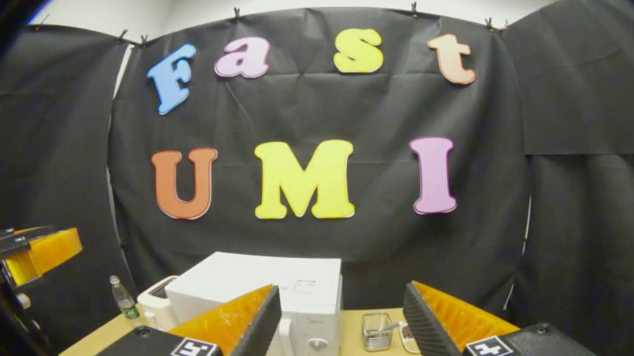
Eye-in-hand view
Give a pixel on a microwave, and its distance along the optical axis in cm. column 313, row 313, 41.2 cm
